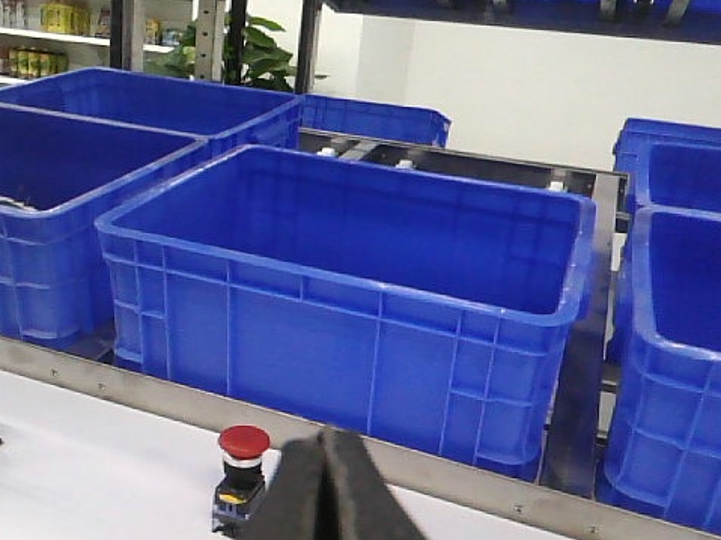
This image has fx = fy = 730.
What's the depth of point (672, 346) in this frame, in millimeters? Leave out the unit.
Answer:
506
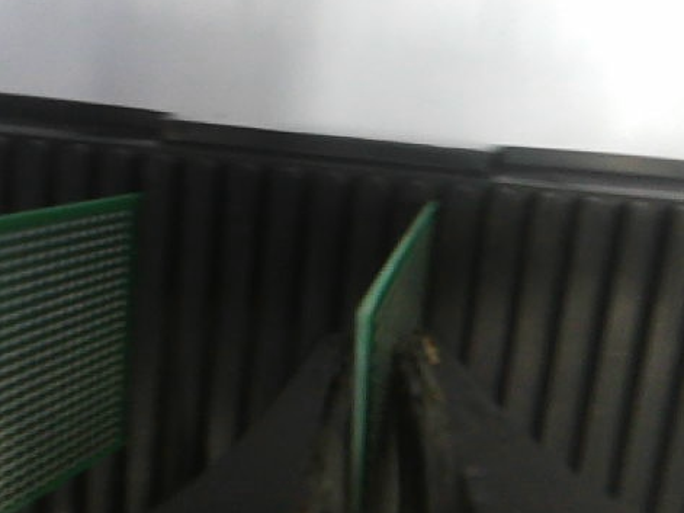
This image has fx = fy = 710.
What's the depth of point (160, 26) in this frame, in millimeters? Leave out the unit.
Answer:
177
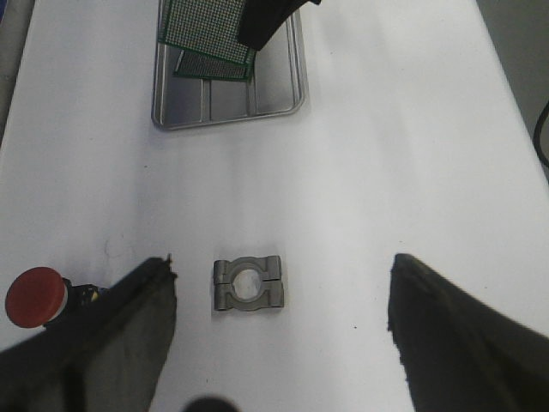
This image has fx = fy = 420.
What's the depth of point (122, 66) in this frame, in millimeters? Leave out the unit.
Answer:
427
